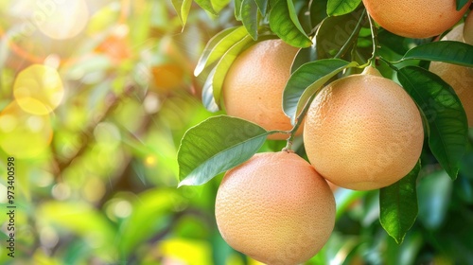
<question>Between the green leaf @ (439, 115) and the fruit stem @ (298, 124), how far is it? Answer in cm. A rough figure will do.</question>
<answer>They're about 13 centimeters apart.</answer>
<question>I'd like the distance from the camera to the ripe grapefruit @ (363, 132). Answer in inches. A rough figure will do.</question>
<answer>Around 31 inches.</answer>
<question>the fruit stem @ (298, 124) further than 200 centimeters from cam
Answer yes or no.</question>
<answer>no</answer>
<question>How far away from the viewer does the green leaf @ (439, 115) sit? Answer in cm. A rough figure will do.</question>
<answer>That's 86 centimeters.</answer>
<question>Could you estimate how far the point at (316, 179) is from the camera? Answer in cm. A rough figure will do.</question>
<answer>It's roughly 84 centimeters from the lens.</answer>
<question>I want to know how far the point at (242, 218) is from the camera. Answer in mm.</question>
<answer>833 millimeters or so.</answer>
